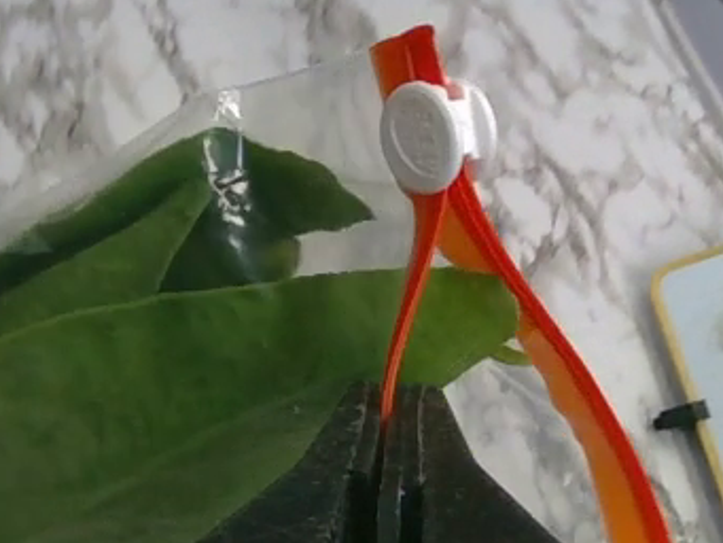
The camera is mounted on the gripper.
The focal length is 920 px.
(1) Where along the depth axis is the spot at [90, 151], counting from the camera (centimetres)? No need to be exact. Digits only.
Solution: 54
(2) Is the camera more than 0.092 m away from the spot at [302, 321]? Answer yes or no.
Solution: Yes.
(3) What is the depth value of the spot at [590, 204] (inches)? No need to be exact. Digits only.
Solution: 27
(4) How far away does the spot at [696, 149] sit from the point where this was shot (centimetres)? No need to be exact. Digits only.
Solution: 77
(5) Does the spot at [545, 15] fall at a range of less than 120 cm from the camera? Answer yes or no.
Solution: Yes.
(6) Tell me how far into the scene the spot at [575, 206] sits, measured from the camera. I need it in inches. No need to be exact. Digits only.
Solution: 27
